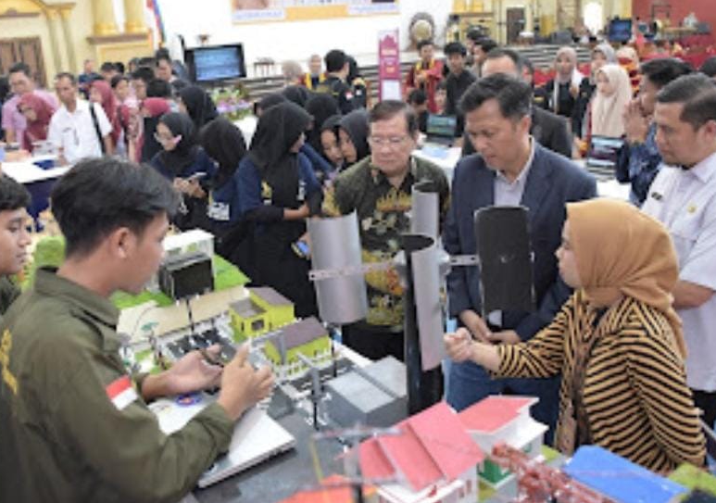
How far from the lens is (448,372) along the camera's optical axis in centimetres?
270

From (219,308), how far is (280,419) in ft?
2.26

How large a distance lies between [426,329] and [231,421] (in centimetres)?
43

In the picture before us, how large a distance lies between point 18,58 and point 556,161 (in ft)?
40.7

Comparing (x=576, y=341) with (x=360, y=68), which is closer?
(x=576, y=341)

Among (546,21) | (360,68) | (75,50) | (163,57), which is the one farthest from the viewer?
(546,21)

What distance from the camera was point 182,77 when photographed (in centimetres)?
1000

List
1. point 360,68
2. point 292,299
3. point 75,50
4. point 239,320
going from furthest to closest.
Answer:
point 360,68, point 75,50, point 292,299, point 239,320

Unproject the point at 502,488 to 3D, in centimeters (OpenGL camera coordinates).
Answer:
(29, -47, -135)

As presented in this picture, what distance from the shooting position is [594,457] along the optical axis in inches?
50.6

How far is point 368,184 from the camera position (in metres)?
2.44

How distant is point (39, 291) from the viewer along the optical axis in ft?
4.01

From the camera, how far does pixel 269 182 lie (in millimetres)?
3262

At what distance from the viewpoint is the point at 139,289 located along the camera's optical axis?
4.44 feet

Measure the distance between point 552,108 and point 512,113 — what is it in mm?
4494

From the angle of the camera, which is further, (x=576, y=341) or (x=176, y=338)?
(x=176, y=338)

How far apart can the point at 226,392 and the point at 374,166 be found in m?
1.22

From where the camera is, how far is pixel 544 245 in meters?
2.14

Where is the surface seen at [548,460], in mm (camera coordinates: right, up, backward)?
(412, -451, -1472)

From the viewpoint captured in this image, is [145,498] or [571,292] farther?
[571,292]

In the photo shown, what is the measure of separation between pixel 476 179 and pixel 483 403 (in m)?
1.03

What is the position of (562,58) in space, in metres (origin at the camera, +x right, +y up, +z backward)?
(1.85, 1.75, -5.98)

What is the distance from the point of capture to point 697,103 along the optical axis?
2.02 meters
